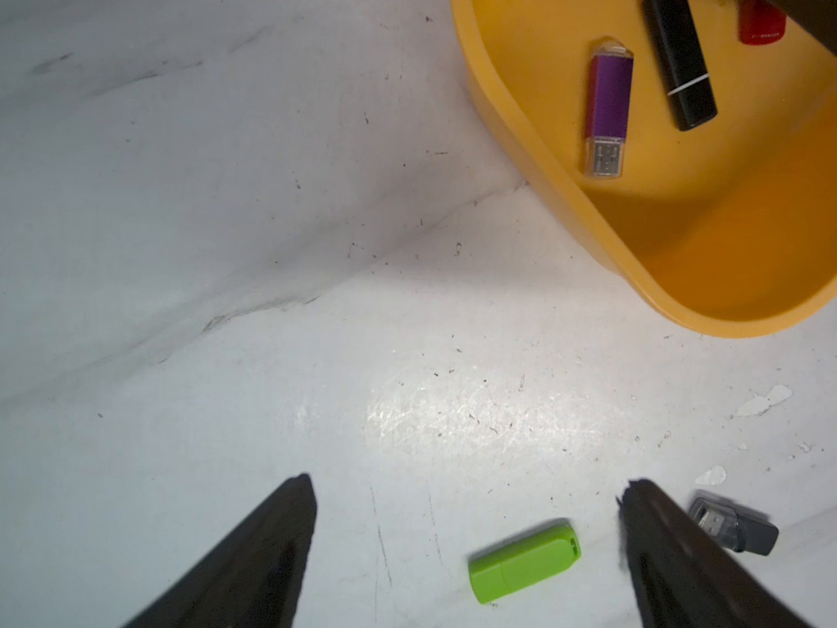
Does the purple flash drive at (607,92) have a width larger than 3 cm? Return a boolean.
false
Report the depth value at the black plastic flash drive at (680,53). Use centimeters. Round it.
roughly 16 cm
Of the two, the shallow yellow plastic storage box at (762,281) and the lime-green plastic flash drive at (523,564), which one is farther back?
the lime-green plastic flash drive
